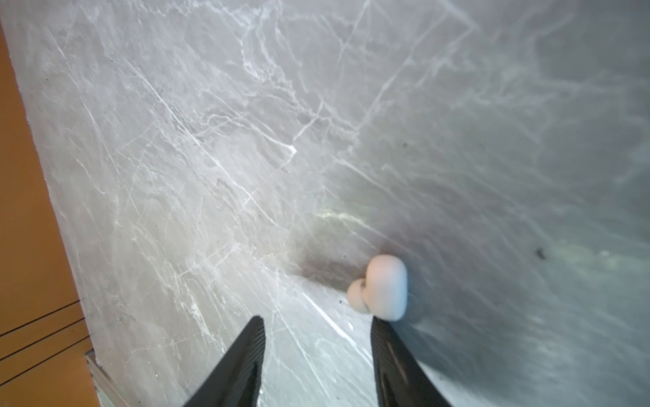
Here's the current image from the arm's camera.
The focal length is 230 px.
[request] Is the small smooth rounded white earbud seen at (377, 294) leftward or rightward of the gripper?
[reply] right
